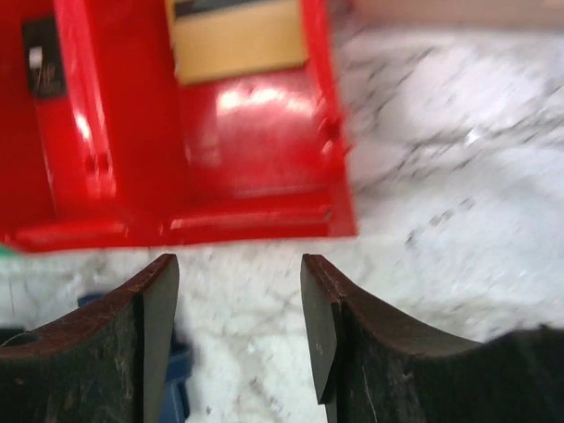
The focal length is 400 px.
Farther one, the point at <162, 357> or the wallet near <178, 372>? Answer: The wallet near <178, 372>
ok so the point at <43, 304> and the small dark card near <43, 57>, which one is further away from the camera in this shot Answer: The point at <43, 304>
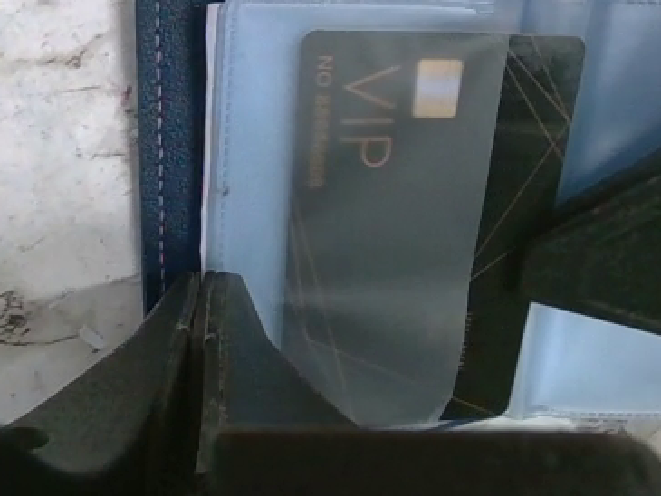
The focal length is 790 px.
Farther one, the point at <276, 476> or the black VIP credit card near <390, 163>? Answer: The black VIP credit card near <390, 163>
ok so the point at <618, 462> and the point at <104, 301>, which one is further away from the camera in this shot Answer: The point at <104, 301>
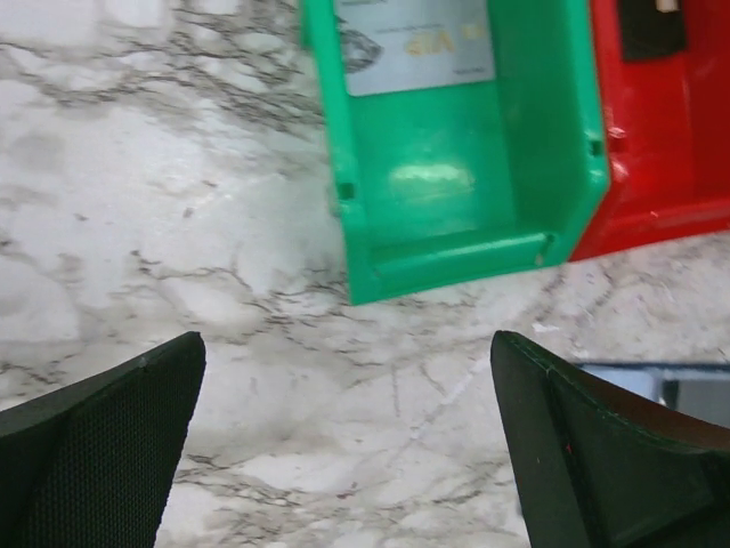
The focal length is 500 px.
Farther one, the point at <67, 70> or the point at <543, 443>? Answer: The point at <67, 70>
